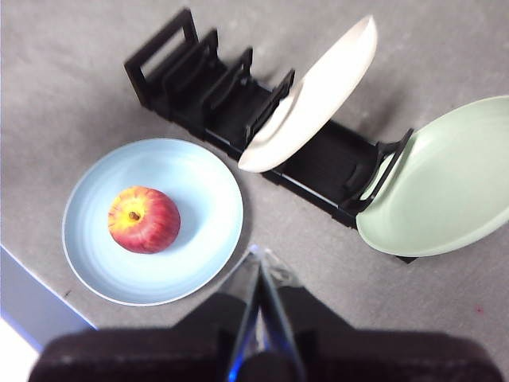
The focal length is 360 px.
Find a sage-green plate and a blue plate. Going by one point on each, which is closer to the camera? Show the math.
Sage-green plate: pixel (442, 198), depth ≈ 36.2 cm
Blue plate: pixel (177, 167), depth ≈ 44.8 cm
Compare the depths: 36.2 < 44.8
Closer: sage-green plate
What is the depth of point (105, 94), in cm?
50.3
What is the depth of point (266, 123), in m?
0.345
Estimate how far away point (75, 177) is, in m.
0.449
